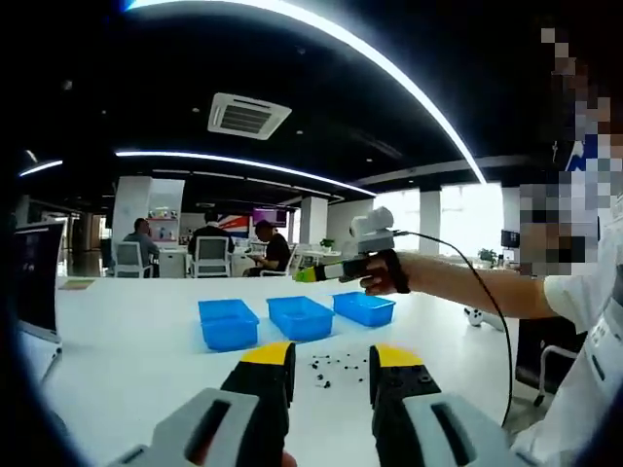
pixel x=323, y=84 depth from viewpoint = 5 feet.
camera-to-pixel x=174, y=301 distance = 2 feet.
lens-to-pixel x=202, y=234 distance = 7 feet.
